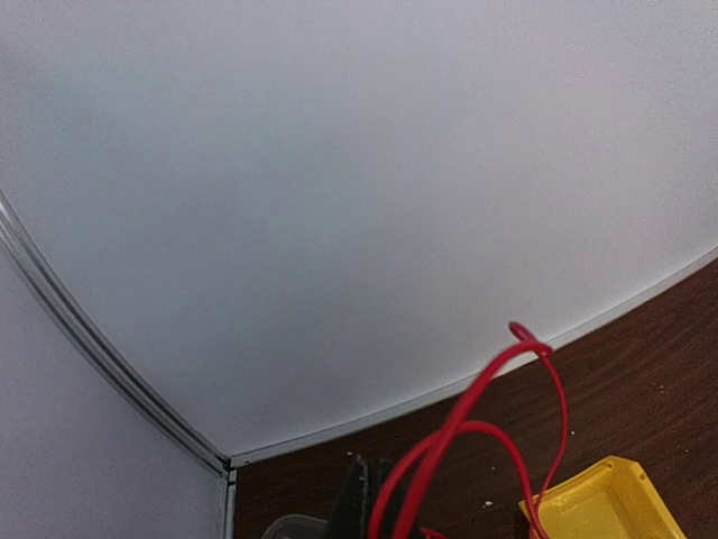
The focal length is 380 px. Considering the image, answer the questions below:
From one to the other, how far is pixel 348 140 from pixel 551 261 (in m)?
0.312

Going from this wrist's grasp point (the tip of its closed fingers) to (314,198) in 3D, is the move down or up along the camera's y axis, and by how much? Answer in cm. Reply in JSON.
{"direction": "up", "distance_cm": 14.0}

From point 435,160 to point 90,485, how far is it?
554 millimetres

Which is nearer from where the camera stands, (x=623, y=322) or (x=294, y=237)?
(x=294, y=237)

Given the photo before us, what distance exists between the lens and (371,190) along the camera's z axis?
0.392 m

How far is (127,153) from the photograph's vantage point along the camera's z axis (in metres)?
0.326

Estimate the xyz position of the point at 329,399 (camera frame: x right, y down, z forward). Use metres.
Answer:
(-0.059, 0.176, 0.543)

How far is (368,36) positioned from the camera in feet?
1.017

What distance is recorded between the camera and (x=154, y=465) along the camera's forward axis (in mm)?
449

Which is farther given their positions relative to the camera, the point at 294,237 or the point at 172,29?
the point at 294,237

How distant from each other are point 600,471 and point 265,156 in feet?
1.575

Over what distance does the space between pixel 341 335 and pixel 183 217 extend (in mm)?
243

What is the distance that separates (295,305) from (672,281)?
2.024 feet

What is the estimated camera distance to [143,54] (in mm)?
279

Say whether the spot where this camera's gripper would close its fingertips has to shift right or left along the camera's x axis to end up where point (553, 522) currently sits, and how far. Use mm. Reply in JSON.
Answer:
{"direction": "right", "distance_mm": 203}

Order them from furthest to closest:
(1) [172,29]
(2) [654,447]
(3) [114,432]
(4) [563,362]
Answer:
(4) [563,362] > (3) [114,432] > (2) [654,447] > (1) [172,29]

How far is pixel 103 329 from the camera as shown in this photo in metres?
0.427

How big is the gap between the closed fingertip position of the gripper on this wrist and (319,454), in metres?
0.488

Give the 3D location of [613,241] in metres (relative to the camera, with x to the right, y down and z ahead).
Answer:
(0.357, -0.057, 0.472)

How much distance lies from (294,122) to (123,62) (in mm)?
193

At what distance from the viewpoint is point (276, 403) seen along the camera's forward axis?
0.535 m

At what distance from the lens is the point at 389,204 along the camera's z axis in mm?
404

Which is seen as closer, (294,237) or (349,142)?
(349,142)

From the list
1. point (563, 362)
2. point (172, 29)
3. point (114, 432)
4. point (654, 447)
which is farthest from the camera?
point (563, 362)

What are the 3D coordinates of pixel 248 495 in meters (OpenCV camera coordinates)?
(-0.186, 0.333, 0.502)

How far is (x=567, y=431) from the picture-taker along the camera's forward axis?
1.301ft

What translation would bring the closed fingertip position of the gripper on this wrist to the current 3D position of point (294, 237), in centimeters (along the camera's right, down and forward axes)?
(-8.2, -10.0, 31.4)
